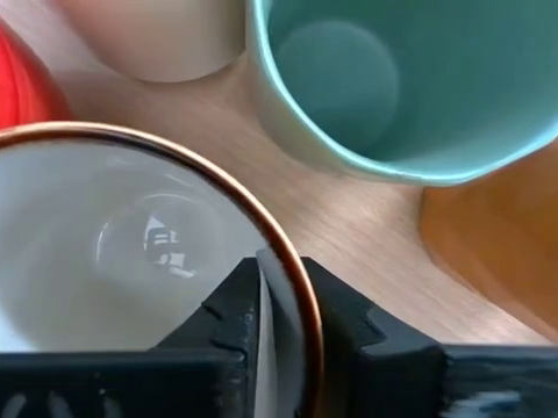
Which side of the orange mug at (514, 226) needs a block so the teal green mug at (414, 91) can't slide sideways into it, right or left, from the camera's view? Answer: left
Would you need to subtract from the orange mug at (514, 226)'s x-coordinate to reach the centre's x? Answer: yes
If the teal green mug at (414, 91) slid a bit leftward in the camera's view, would the room between it and the gripper become smaller or larger? Answer: smaller
If objects were handed over in order from the top of the image to the bottom, which of the teal green mug at (414, 91) or the orange mug at (514, 226) would be handed over last? Answer: the orange mug
